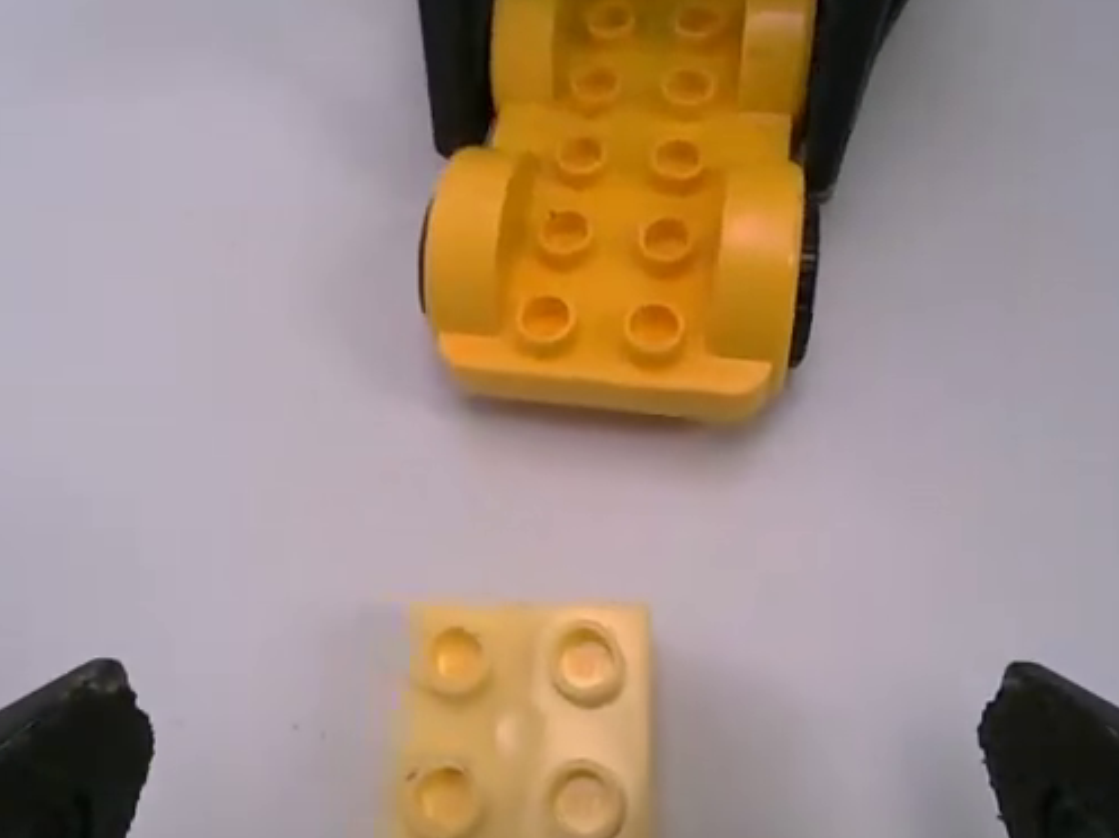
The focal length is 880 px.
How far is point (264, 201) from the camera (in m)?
0.178
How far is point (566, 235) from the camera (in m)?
0.140
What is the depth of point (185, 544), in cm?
14.5
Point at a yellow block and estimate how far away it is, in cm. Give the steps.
Position in the image: (523, 762)
Opposite edges: (395, 765), (649, 765)
Size in the image = 649 - 395 = 254 px
Actual size ≈ 3.0 cm
Depth = focal length * actual size / size in the image = 880 * 3.0 / 254 = 10.4 cm
